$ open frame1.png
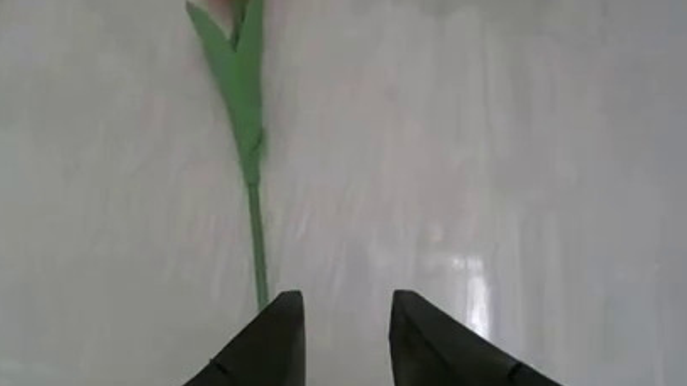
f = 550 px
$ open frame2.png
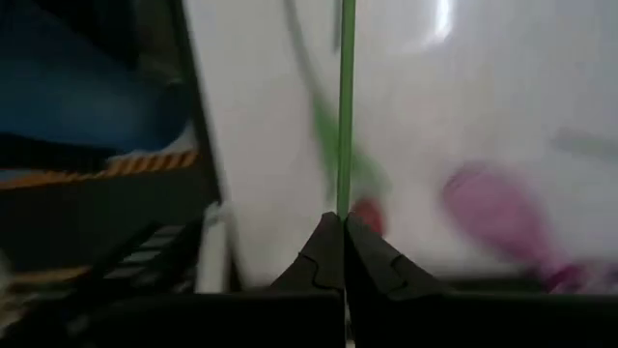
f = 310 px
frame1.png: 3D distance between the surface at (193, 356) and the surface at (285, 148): 10 centimeters
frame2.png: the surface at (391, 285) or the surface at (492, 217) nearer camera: the surface at (391, 285)
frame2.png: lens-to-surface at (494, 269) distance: 33 centimeters
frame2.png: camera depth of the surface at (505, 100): 28 centimeters
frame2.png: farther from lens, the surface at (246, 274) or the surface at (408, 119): the surface at (246, 274)
